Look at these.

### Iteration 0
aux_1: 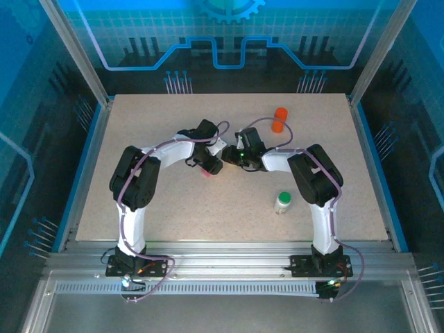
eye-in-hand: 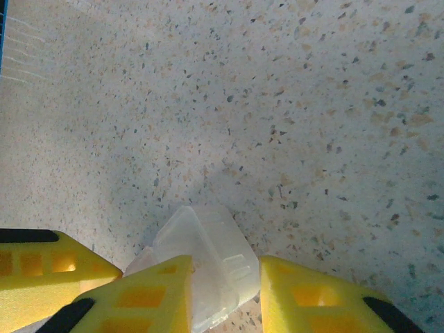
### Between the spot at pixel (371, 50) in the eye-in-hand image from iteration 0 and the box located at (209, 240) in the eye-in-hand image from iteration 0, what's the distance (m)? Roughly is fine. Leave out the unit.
0.08


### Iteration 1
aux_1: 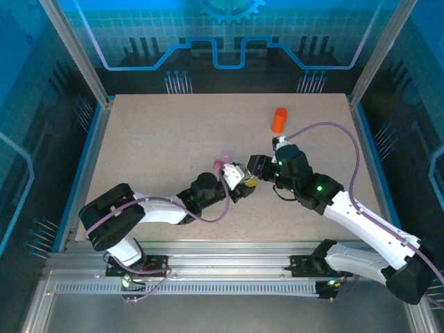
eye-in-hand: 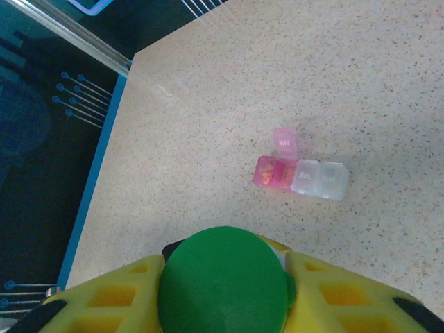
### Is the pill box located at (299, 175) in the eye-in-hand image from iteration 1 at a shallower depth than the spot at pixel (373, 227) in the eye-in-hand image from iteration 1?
no

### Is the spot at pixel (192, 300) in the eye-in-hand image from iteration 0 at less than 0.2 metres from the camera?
yes


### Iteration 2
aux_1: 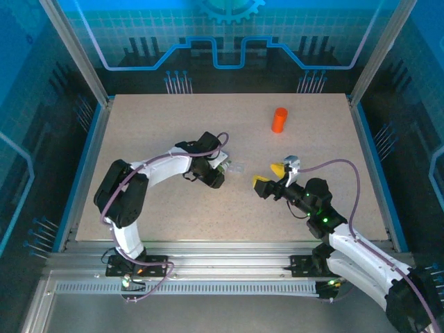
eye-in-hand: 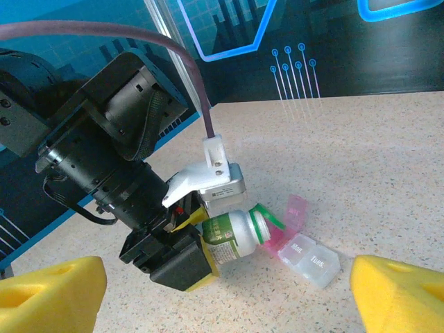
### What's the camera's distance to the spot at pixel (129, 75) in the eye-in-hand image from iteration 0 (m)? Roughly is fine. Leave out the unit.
0.18

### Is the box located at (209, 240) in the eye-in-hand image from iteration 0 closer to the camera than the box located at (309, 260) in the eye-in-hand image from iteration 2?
yes

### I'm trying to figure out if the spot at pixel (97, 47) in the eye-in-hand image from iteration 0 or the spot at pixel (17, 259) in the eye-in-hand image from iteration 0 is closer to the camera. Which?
spot at pixel (17, 259) in the eye-in-hand image from iteration 0

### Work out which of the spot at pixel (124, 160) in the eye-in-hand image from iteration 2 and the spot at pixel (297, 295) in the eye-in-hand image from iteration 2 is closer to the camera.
spot at pixel (124, 160) in the eye-in-hand image from iteration 2

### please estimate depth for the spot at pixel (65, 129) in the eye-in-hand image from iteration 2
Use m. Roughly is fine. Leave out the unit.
0.22

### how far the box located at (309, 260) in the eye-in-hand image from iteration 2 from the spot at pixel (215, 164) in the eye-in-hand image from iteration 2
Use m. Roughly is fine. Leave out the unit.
0.15

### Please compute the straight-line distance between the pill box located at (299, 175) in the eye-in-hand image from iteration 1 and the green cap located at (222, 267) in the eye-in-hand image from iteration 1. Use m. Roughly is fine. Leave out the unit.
0.26

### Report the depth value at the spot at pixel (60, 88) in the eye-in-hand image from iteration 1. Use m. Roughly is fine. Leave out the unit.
0.71

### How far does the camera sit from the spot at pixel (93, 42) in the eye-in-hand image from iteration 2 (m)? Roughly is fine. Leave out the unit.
0.71

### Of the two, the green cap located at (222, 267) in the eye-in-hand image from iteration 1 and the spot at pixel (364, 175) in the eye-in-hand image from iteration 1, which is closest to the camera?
green cap located at (222, 267) in the eye-in-hand image from iteration 1

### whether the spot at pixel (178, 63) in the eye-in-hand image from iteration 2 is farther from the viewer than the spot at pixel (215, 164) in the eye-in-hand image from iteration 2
yes

